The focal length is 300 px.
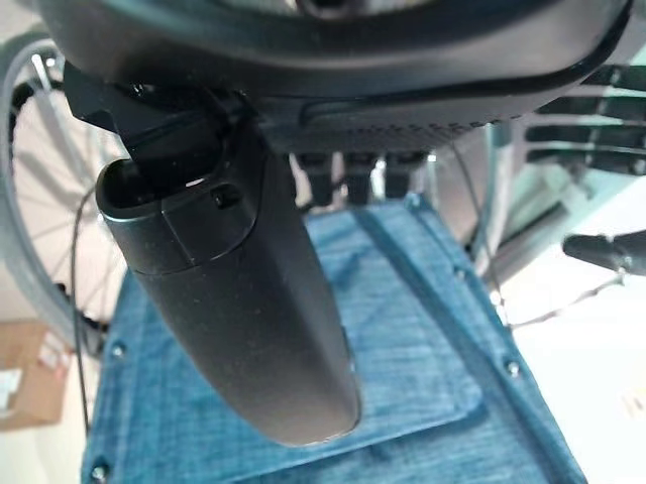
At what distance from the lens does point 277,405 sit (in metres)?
0.10

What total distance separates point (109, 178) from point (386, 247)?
0.41 metres

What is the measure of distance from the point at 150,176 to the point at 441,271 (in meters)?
0.40

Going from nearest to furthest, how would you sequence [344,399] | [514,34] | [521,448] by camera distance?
[514,34] → [344,399] → [521,448]

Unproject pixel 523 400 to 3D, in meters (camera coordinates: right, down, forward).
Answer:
(0.205, 0.152, 0.310)

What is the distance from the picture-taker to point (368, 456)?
11.41 inches

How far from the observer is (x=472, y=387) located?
32.3 centimetres

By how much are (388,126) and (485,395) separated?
13.48 inches

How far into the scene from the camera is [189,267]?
68 millimetres

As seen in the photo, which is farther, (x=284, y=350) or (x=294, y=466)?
(x=294, y=466)

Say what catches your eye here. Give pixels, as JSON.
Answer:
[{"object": "blue fabric", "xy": [404, 332]}]

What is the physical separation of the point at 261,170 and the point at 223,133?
1.1 cm

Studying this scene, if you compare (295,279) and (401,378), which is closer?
(295,279)

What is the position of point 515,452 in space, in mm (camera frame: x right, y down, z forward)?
(181, 187, 284)

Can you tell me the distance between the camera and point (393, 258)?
1.424 feet

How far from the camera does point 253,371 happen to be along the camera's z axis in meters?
0.09

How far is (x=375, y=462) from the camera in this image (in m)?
0.29

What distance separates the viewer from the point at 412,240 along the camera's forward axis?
449 millimetres
